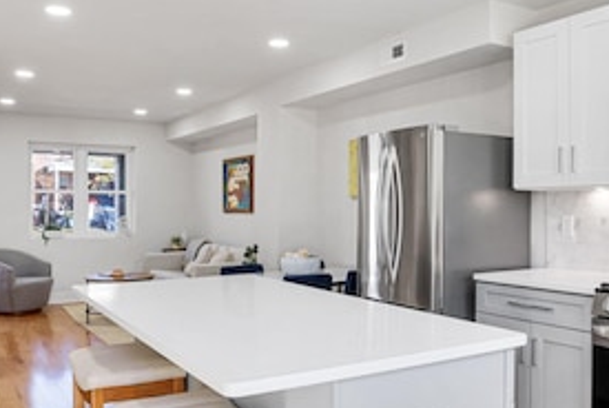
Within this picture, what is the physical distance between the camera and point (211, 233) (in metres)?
8.82

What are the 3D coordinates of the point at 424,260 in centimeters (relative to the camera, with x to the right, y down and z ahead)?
(68, 32, 360)

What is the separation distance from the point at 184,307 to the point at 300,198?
3792mm

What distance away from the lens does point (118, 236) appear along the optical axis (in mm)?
9033

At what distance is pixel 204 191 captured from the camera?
9078 millimetres

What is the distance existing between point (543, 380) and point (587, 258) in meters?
0.85

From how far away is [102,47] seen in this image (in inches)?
200

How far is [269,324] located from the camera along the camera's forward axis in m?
2.01

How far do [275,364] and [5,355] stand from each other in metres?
4.84

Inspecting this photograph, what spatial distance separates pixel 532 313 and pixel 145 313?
1.93 metres

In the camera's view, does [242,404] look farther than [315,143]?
No

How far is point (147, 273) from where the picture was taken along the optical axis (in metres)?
7.90

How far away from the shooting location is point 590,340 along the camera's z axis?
9.36 ft

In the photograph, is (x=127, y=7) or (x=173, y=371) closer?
(x=173, y=371)

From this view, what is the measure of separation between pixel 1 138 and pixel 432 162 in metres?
6.65

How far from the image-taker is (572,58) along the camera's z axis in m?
3.28

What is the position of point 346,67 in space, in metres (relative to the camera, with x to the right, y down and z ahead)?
(0.34, -1.04, 5.01)

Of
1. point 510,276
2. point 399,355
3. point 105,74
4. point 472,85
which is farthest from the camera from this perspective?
point 105,74

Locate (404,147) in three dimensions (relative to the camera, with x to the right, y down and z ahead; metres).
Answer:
(0.59, -0.32, 3.76)

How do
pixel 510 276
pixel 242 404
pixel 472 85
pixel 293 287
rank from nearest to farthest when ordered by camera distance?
1. pixel 242 404
2. pixel 293 287
3. pixel 510 276
4. pixel 472 85

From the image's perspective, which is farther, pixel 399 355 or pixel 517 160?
pixel 517 160

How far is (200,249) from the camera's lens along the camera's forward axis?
26.5ft

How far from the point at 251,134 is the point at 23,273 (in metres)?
3.22
